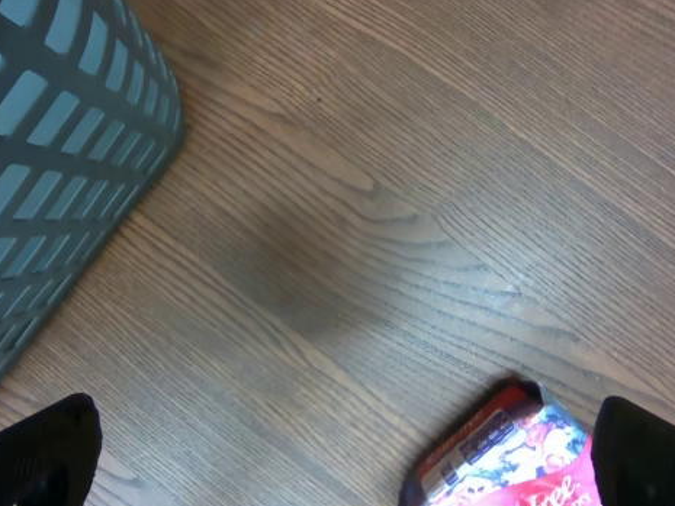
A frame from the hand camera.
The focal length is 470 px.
- Is point (420, 202) less than 27 inches away from where the picture was taken? Return a boolean.
- True
- Where along the depth axis is point (51, 39), counting from the camera? Give it in inches.
- ~6.2 inches.
- how far is point (402, 295) from point (34, 379) in real life
Give it in inches.
- ~11.4 inches.
